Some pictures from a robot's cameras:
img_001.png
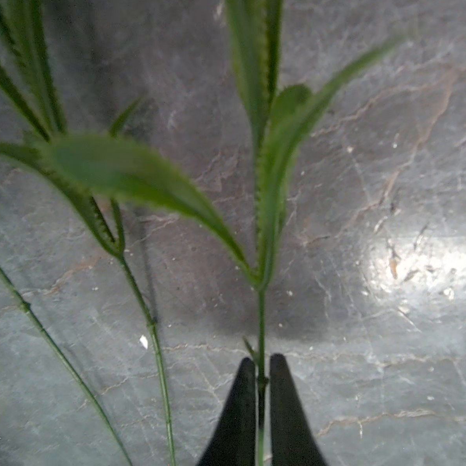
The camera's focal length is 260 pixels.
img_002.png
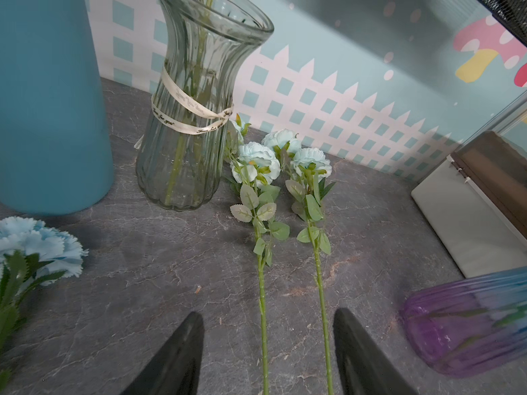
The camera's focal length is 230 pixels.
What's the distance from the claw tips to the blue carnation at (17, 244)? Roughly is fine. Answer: about 19 cm
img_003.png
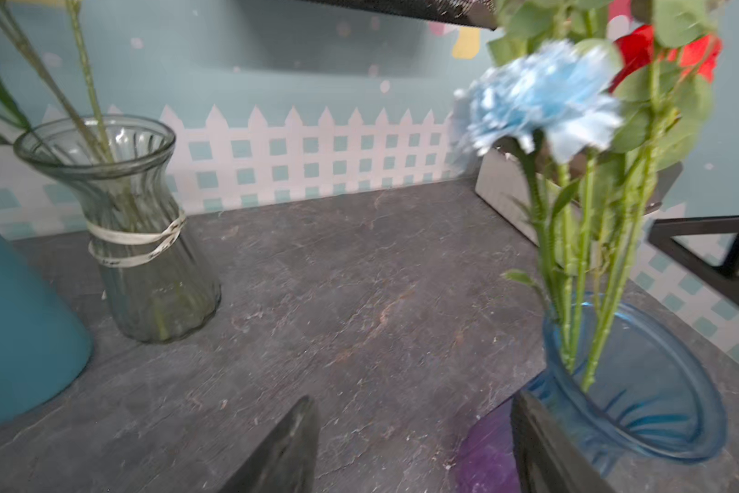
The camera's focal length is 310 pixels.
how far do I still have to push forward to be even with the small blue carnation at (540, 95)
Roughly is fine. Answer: about 6 cm
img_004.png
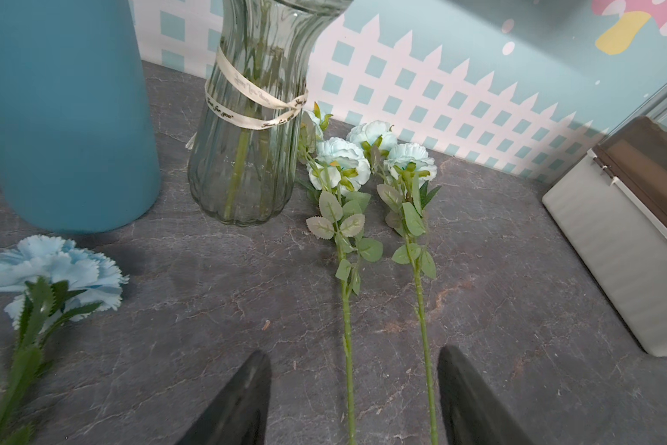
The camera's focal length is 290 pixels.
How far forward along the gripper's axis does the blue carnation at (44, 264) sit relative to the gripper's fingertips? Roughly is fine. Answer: about 7 cm
